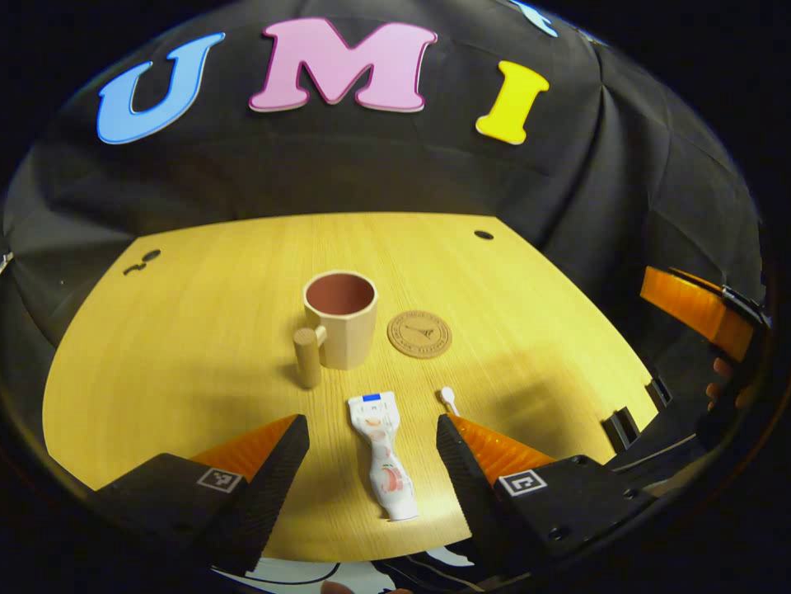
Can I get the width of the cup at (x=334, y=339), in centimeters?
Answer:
7.0 centimetres
